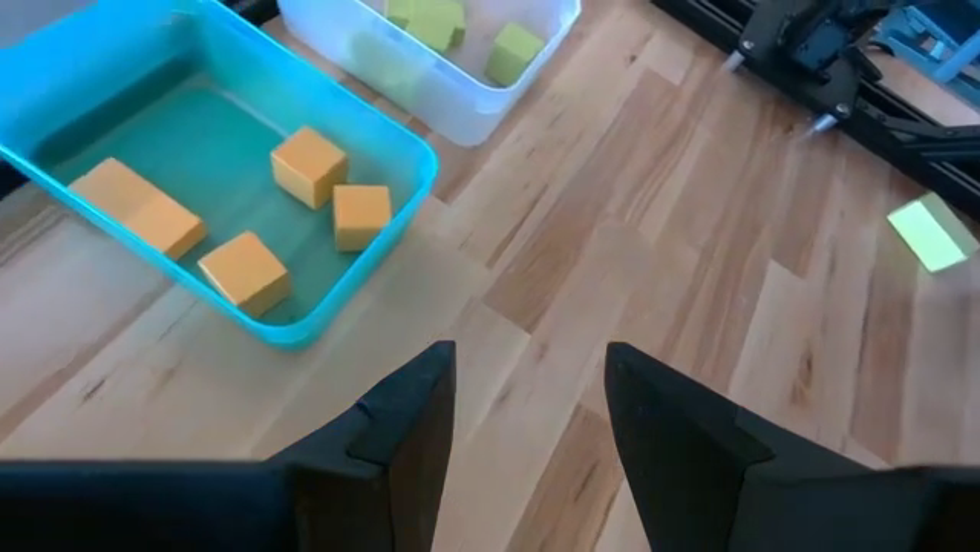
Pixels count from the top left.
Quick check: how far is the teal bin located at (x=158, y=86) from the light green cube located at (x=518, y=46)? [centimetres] 23.7cm
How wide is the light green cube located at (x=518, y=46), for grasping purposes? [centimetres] 2.8cm
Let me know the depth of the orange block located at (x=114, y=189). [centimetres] 25.8cm
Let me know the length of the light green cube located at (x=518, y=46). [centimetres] 4.4cm
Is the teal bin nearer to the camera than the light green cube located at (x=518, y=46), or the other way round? The teal bin
